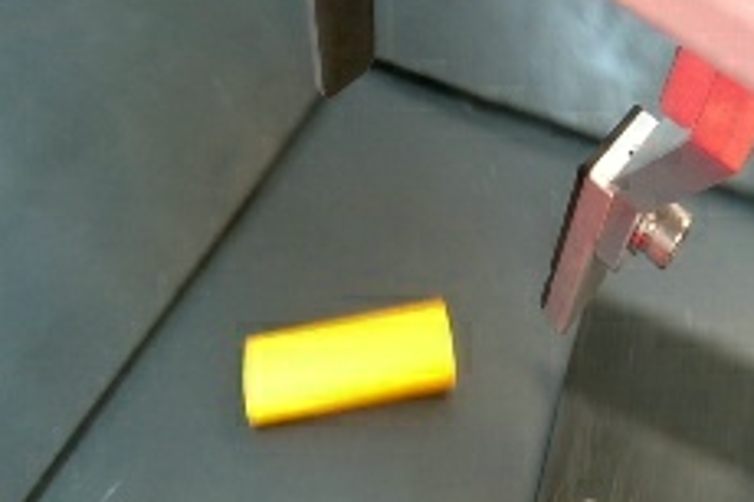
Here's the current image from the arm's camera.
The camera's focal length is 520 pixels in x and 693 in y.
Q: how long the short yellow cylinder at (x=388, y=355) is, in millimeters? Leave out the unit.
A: 98
